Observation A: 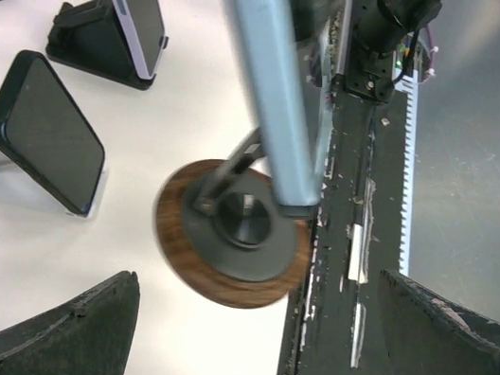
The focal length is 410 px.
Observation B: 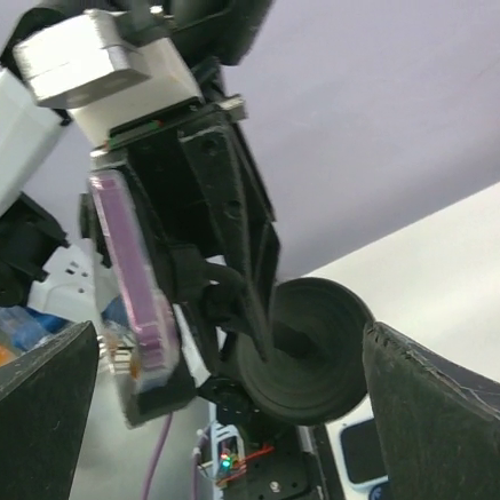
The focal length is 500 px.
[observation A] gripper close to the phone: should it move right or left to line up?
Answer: left
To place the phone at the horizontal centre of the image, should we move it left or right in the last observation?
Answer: right
